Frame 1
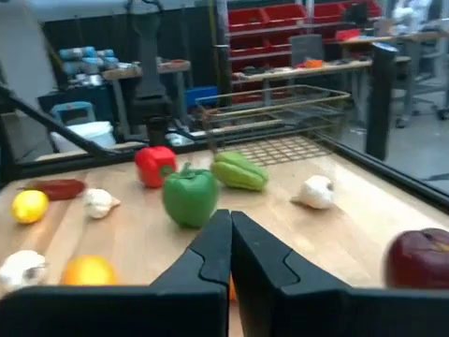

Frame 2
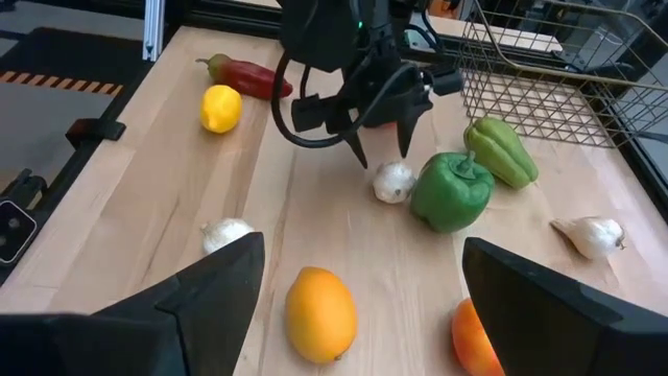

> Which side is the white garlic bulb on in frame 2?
left
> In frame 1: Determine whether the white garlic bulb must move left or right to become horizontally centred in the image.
left
